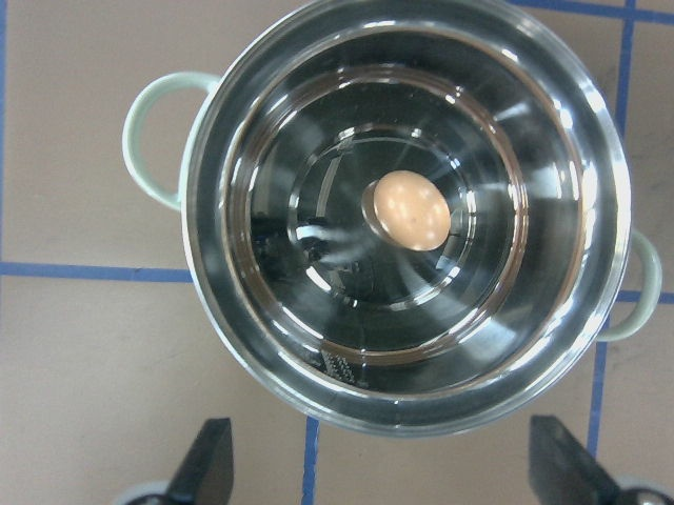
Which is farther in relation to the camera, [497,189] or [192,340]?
[192,340]

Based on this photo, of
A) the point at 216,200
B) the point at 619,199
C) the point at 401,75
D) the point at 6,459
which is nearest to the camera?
the point at 216,200

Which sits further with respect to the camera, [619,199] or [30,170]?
[30,170]

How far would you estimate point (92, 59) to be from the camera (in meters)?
0.354

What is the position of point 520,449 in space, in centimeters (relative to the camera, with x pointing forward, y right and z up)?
(41.1, 15.1, -16.8)

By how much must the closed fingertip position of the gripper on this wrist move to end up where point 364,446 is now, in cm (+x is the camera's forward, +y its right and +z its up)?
(23.4, 0.7, -10.0)

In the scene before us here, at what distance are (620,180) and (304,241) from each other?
0.641 feet

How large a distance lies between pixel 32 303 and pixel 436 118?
12.63 inches

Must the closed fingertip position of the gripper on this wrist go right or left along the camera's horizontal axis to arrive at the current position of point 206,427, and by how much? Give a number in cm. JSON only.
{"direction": "left", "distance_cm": 5.0}

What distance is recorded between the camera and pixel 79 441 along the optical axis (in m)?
0.367

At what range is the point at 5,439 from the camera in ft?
1.183

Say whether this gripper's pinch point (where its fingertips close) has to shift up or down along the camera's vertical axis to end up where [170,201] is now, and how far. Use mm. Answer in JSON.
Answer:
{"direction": "up", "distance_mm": 85}

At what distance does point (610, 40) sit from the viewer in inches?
15.78

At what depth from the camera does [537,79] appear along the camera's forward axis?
0.901ft

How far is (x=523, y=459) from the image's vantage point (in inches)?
16.22

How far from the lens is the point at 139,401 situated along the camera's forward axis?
1.216 feet

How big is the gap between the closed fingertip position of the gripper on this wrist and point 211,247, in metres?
0.130

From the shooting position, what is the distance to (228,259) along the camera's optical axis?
251 mm

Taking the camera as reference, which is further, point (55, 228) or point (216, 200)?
point (55, 228)

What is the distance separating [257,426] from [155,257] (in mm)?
154

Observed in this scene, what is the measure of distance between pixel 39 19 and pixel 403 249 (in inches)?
12.20

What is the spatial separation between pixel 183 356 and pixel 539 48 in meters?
0.316

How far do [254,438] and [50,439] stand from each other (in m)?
0.152

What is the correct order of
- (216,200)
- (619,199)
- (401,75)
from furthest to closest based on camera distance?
(401,75) → (619,199) → (216,200)

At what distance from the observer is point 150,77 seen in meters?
0.360

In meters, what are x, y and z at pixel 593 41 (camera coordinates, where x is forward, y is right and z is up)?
(0.399, 0.207, 0.173)

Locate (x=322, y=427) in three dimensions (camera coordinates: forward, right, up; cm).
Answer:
(38.9, -1.5, -14.1)
